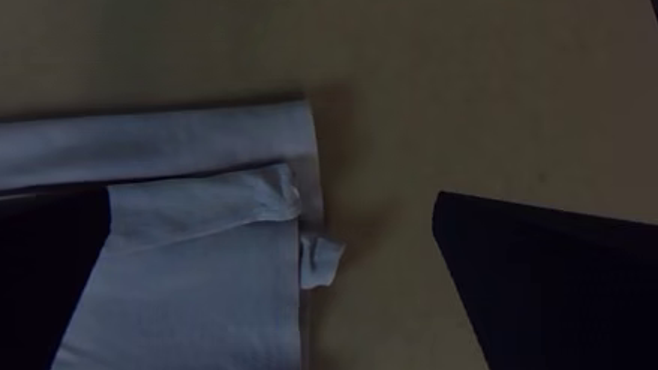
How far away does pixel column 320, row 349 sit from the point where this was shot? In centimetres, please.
Looks like 30.6 centimetres.
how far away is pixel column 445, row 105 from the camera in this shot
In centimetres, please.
32.9 centimetres.
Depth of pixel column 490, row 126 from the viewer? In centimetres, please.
32.9 centimetres from the camera.
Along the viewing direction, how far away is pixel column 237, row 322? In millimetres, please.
Depth: 299 millimetres.
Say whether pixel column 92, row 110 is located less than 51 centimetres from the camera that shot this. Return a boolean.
true
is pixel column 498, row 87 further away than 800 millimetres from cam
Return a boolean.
false
